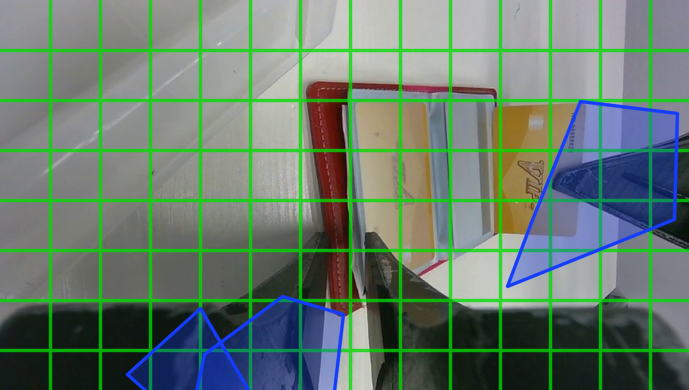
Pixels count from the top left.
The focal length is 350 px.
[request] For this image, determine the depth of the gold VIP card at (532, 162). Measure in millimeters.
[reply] 225 mm
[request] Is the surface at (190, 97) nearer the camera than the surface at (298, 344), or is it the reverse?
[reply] the surface at (298, 344)
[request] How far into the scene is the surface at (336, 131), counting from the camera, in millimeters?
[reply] 148 mm
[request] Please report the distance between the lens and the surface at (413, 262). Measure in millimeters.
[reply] 182 mm
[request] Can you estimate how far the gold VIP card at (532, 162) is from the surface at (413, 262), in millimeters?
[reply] 110 mm
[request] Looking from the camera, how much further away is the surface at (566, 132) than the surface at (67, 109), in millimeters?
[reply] 124 mm
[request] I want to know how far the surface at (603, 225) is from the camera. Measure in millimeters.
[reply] 475 mm
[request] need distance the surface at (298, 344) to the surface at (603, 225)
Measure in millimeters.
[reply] 540 mm
